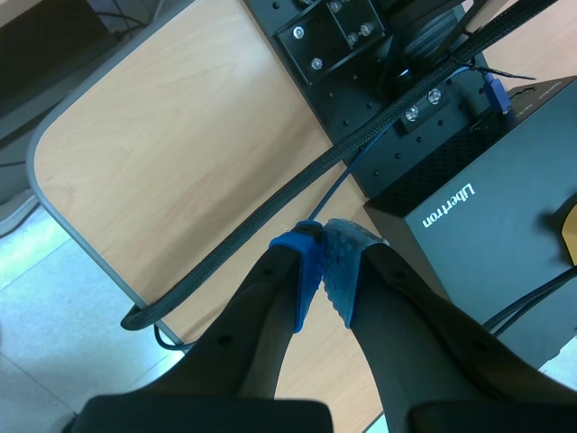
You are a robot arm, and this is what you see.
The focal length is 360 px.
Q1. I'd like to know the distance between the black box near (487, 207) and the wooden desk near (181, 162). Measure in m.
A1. 0.284 m

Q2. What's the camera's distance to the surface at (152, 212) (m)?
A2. 0.327 m

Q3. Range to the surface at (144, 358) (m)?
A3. 1.102 m

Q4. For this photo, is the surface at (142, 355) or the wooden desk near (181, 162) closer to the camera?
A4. the wooden desk near (181, 162)

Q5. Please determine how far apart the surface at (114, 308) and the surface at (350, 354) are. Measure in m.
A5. 0.878 m

